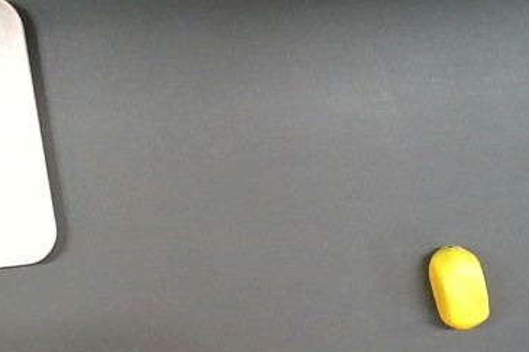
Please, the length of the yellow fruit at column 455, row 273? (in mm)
I'd say 79 mm.
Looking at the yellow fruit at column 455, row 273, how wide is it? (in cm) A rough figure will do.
5 cm or so.
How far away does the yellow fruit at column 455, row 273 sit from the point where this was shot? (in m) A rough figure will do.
I'd estimate 0.52 m.
